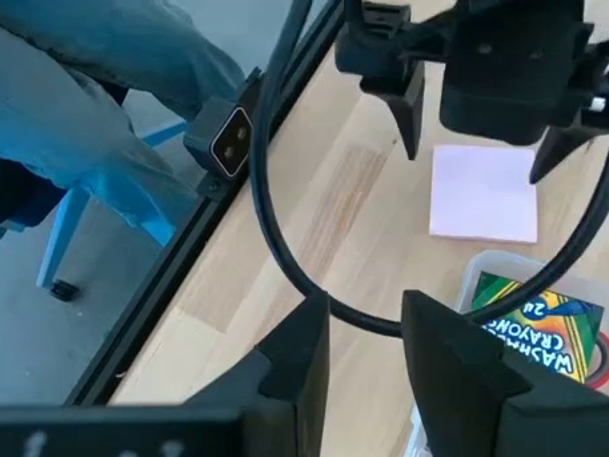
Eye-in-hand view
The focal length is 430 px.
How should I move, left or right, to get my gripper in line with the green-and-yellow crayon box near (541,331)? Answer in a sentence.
Compared with the jaws, the green-and-yellow crayon box near (541,331) is off to the right.
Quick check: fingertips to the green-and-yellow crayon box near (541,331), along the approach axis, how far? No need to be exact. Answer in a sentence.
The along-axis distance from the fingertips to the green-and-yellow crayon box near (541,331) works out to 12 centimetres.
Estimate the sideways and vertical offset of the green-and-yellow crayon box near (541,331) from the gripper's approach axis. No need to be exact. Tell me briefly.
Move 11 centimetres right and 8 centimetres down.
